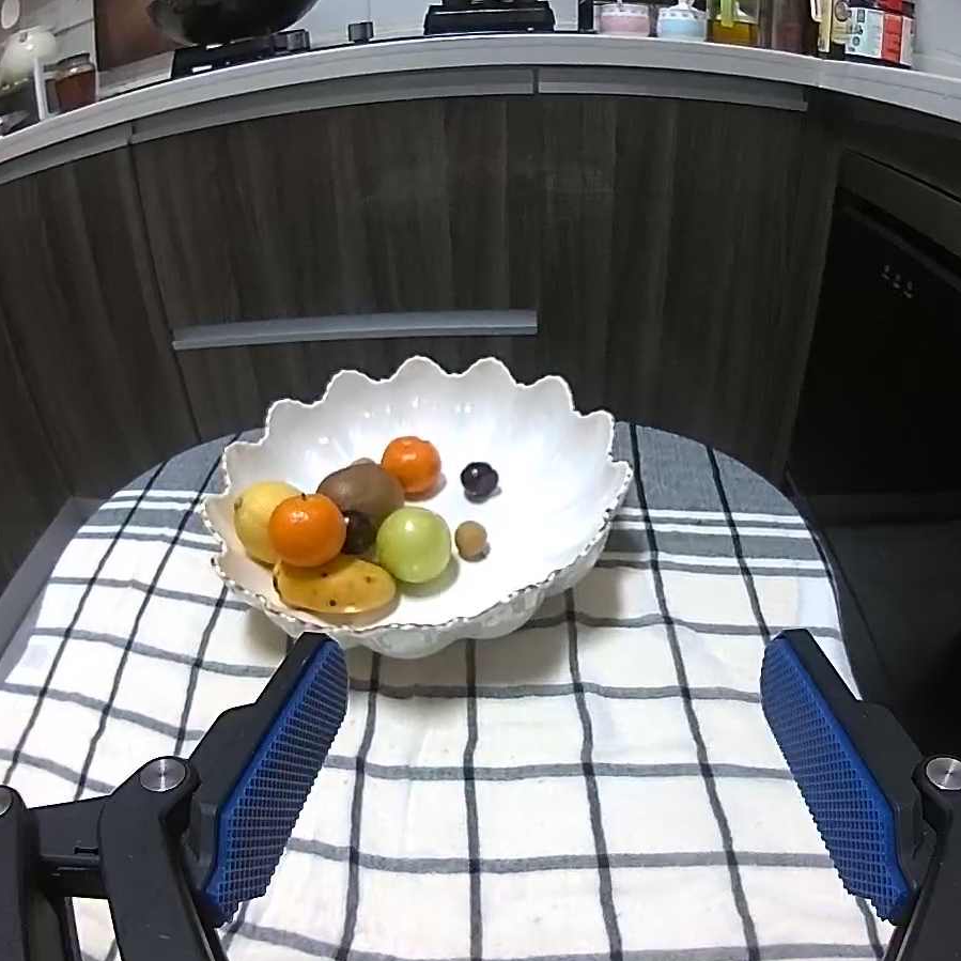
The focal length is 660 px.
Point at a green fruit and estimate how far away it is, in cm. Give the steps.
Pixel: (415, 538)
Edges: (413, 507), (413, 583)
Size in the image = 583 − 507 = 76 px
Actual size ≈ 4.8 cm
Depth = focal length × actual size / size in the image = 660 × 4.8 / 76 = 41.7 cm
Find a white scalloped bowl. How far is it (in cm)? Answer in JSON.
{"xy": [545, 518], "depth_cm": 47.2}
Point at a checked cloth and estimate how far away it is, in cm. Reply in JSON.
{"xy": [557, 881], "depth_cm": 26.8}
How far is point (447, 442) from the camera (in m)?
0.533
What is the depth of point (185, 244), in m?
0.839
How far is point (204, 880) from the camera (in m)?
0.059
